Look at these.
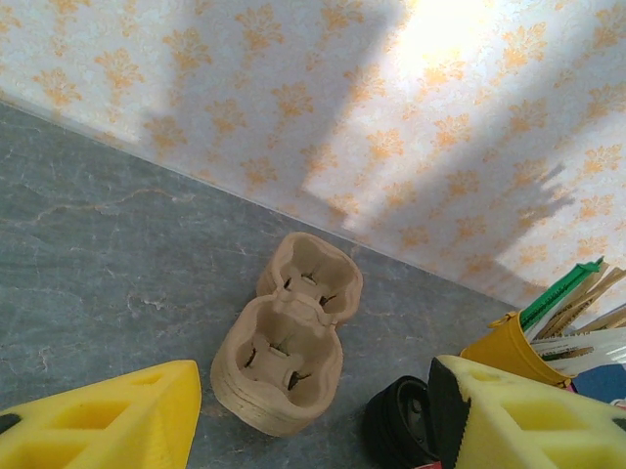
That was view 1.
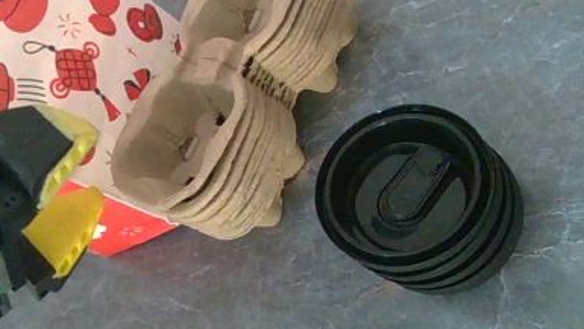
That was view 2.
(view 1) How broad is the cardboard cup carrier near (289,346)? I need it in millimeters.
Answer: 106 millimeters
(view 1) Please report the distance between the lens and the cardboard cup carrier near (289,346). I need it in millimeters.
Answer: 387 millimeters
